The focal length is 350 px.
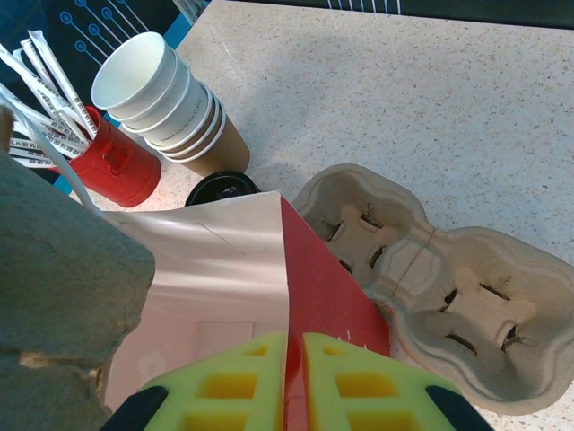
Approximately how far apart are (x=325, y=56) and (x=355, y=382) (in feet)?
1.62

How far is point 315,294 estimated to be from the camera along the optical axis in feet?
0.40

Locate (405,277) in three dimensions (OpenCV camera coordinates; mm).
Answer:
(82, 41, 244)

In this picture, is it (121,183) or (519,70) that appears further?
(121,183)

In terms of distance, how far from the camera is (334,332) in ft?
0.45

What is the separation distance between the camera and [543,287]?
222 millimetres

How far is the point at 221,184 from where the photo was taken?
1.307 ft

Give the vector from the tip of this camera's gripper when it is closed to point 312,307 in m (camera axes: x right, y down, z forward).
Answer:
(0.007, -0.005, 0.025)

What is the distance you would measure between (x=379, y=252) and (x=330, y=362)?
0.23 m

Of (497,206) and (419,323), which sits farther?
(497,206)

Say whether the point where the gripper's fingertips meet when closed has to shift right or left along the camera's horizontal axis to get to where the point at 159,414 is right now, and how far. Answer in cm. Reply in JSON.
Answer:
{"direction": "left", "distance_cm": 2.2}

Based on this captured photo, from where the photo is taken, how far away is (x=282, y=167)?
439mm

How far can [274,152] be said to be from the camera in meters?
0.45

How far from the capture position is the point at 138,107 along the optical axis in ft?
1.01

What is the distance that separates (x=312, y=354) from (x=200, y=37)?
2.198ft

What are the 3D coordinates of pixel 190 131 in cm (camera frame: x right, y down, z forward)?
(-9.7, -8.7, 34.7)

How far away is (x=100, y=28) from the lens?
1.960 ft

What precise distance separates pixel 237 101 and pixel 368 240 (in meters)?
0.32

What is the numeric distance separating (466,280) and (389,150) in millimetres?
178

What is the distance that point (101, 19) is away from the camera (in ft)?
1.95

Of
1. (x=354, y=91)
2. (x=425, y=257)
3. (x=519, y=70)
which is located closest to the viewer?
(x=425, y=257)

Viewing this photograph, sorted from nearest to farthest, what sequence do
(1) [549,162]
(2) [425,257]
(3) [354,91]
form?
(2) [425,257] → (1) [549,162] → (3) [354,91]

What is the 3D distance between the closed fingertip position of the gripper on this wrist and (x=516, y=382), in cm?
19.6

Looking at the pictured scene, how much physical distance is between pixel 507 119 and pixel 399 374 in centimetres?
37.7

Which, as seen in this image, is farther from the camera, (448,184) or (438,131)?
(438,131)

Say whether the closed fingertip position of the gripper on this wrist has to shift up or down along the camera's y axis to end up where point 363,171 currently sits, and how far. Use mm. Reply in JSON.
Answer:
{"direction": "up", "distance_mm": 73}

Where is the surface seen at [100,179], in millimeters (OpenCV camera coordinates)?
(-240, -51, 447)
